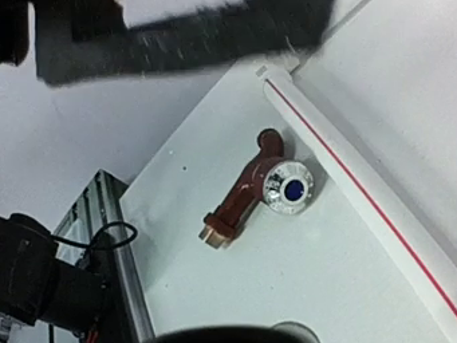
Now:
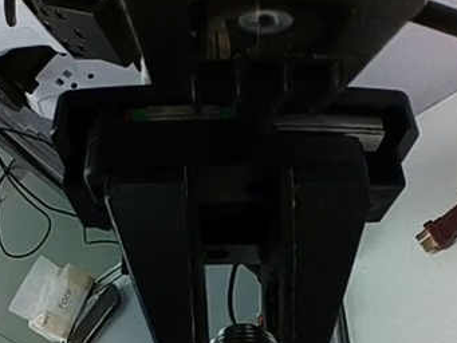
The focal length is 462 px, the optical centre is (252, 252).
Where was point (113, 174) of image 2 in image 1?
moved
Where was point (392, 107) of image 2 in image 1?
moved
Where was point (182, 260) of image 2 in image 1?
moved
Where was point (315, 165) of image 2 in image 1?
moved
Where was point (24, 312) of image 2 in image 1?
out of view
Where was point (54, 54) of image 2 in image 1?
out of view
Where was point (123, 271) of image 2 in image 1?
out of view
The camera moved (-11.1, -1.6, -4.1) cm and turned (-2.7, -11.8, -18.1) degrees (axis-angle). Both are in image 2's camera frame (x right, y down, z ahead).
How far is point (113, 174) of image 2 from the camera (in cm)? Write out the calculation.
Match in image 1: it moved, so can't triangulate
Depth ~ 10.5 cm
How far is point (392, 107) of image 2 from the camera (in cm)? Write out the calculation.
Match in image 1: it moved, so can't triangulate
Depth ~ 12.3 cm
